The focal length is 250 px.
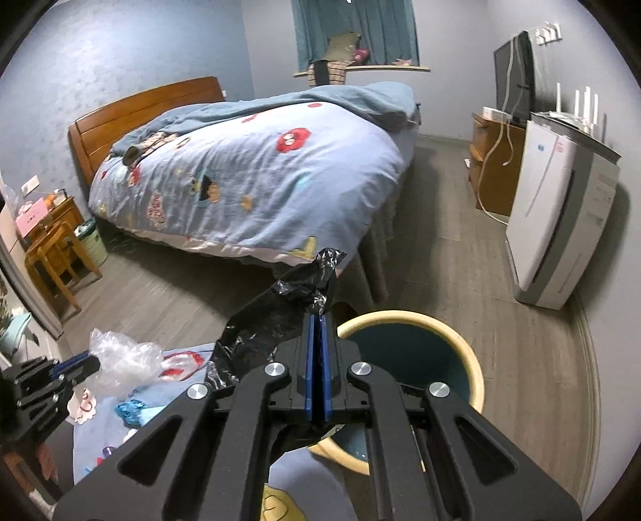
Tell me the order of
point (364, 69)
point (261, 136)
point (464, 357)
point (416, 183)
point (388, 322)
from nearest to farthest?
point (464, 357)
point (388, 322)
point (261, 136)
point (416, 183)
point (364, 69)

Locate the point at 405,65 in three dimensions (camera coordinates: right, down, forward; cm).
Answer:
(99.9, -223.7, 199.0)

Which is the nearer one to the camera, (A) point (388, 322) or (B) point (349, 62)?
(A) point (388, 322)

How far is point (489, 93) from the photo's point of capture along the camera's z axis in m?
1.652

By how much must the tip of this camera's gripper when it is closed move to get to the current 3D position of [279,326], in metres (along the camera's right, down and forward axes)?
(-0.025, 0.005, 0.024)

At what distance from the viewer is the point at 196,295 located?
0.856m

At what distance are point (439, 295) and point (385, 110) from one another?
581 millimetres

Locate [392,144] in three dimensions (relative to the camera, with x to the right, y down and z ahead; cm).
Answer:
(16.3, -25.3, 47.1)

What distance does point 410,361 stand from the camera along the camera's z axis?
1.365 feet

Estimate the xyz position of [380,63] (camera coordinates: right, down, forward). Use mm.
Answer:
(827, -2579, 2350)

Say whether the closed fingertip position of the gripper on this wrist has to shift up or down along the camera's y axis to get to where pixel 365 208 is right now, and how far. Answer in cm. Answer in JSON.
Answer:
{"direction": "up", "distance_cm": 12.0}

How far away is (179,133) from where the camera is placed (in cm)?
95.6

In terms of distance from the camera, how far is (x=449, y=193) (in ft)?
4.218

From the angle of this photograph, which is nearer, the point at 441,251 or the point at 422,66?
the point at 441,251

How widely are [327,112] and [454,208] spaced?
3.133 feet

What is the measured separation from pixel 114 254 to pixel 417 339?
1.745m

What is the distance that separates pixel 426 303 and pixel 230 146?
732mm

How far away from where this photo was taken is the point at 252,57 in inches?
95.52

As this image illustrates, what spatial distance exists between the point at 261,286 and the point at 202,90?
2492 mm

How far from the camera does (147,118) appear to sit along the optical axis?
4.973 feet

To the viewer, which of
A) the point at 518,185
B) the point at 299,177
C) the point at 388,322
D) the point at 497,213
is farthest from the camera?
the point at 497,213

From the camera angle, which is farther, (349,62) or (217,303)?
(349,62)

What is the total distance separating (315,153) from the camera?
417 millimetres

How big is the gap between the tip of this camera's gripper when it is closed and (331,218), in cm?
26.0

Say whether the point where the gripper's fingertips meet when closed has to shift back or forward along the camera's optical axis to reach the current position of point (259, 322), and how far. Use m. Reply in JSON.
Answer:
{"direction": "forward", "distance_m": 0.033}

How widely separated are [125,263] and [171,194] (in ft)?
2.545

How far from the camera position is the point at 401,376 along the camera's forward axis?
17.80 inches
